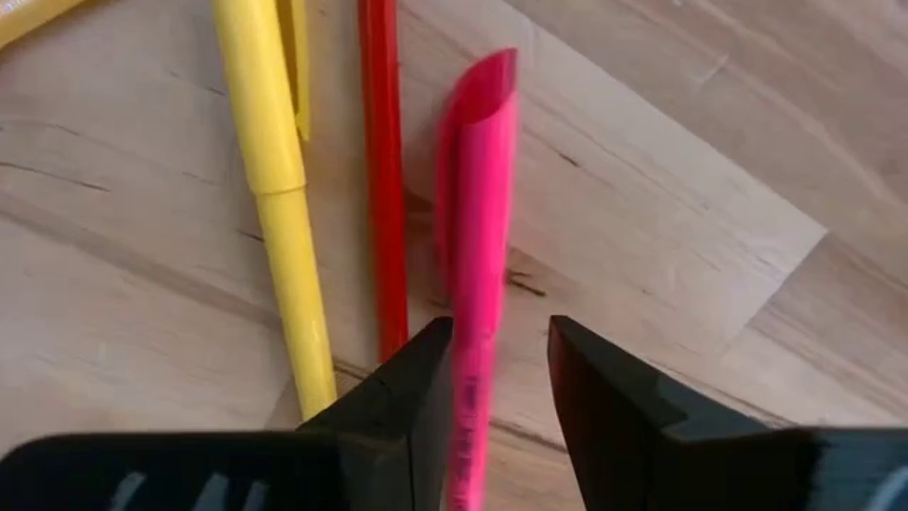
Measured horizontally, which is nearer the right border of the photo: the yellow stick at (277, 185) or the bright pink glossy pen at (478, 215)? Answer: the bright pink glossy pen
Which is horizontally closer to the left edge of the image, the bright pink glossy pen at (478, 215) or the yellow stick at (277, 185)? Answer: the yellow stick
